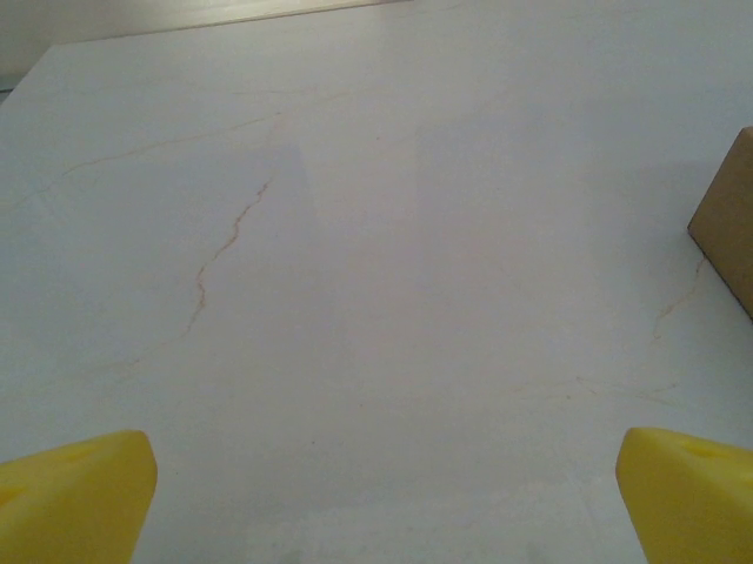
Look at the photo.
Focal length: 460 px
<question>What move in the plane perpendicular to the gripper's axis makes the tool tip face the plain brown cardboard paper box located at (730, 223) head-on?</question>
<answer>13.1 centimeters to the right / 1.7 centimeters up</answer>
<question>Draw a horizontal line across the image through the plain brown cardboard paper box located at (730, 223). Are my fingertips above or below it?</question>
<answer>below</answer>
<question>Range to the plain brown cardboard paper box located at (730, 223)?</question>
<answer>17.3 centimeters</answer>
